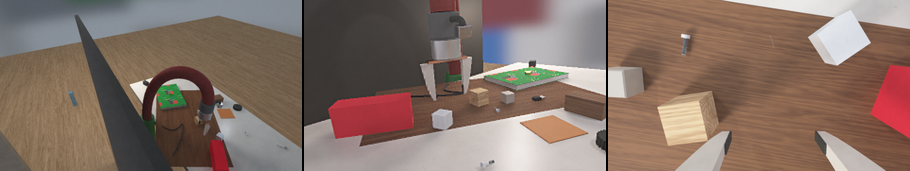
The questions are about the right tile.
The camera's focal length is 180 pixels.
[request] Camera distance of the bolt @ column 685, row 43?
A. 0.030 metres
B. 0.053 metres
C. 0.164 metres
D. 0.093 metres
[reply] C
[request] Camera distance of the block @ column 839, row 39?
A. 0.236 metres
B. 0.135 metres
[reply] B
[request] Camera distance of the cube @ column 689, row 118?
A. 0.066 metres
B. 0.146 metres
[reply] B
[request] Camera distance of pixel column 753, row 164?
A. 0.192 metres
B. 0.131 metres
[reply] A
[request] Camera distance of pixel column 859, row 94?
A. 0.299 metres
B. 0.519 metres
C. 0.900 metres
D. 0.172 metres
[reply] D
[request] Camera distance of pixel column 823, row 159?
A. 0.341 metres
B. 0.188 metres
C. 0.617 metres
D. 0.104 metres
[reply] B
